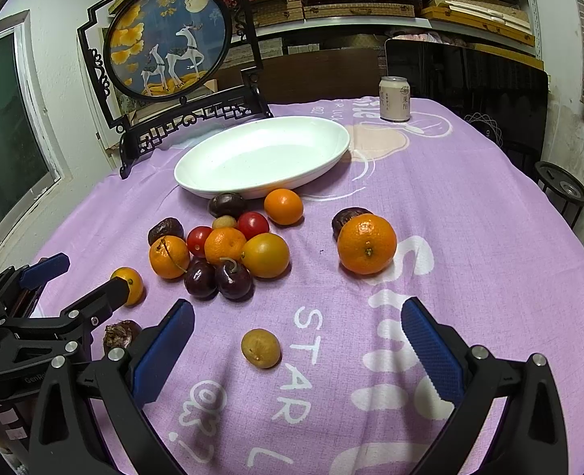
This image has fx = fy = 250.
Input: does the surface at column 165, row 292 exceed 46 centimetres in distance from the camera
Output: No.
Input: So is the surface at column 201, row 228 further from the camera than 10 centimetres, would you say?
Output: Yes.
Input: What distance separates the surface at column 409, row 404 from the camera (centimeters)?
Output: Around 10.6 centimetres.
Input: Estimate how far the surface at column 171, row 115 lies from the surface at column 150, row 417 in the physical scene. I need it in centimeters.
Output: Around 59.3 centimetres.
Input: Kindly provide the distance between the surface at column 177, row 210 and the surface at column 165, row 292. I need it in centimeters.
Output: Around 13.5 centimetres.
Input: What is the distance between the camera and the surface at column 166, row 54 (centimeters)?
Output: Around 38.9 centimetres.
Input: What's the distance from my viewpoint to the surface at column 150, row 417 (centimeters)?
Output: Around 11.7 centimetres.
